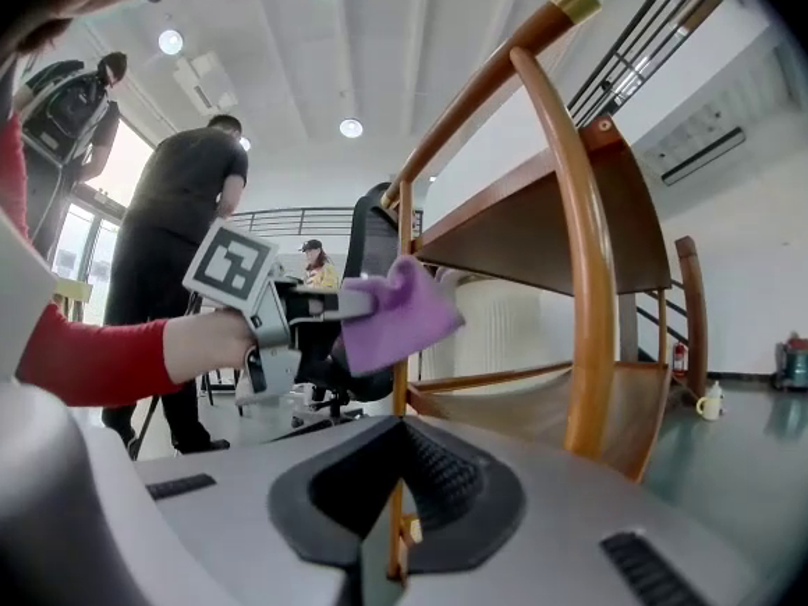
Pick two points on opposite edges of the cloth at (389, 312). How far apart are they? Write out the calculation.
Physical size ≈ 13.3 cm
Opposite edges: (343, 333), (441, 290)
Size in the image = √((441 - 343)² + (333 - 290)²) = 107 px
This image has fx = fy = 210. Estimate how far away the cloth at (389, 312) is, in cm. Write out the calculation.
Distance from the camera = focal length · physical size / size in the image = 210 · 13.3 / 107 = 26.1 cm
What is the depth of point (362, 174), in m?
4.740
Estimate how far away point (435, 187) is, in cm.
322.8
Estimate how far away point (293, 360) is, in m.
0.184
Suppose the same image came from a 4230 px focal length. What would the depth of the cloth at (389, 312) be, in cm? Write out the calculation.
Distance from the camera = focal length · physical size / size in the image = 4230 · 13.3 / 107 = 525.8 cm
